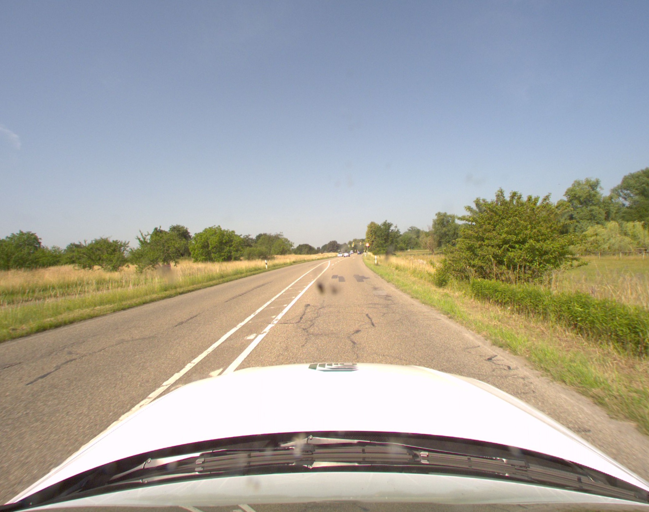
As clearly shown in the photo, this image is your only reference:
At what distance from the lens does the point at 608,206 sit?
71.6 m

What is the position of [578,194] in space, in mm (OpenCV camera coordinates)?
(65954, -15705, 75574)

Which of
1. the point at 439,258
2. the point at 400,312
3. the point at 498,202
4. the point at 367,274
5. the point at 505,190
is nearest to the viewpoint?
the point at 400,312

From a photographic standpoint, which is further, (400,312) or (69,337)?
(400,312)

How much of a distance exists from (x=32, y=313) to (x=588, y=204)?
4053 inches

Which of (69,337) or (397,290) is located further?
(397,290)

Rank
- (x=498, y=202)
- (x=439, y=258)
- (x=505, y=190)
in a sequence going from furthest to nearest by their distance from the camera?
(x=439, y=258) > (x=498, y=202) > (x=505, y=190)

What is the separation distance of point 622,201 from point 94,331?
101 metres

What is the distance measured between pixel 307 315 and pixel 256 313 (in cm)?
141

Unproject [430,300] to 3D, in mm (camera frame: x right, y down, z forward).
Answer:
(3030, 1261, 8428)

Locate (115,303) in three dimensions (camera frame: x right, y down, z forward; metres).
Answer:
(-7.31, 1.66, 10.52)

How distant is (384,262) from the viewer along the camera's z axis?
34.0 meters

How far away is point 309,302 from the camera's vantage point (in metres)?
9.25

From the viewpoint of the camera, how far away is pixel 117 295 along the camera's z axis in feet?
37.0

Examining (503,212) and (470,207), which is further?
(470,207)

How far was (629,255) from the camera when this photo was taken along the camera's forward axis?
4153cm

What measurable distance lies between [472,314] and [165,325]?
22.2 feet

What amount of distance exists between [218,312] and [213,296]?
10.7 feet

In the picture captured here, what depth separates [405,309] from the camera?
7821 mm

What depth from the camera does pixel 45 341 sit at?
5573mm

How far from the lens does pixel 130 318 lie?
743cm

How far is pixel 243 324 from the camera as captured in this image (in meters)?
6.46

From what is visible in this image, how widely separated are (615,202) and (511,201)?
89.3 metres
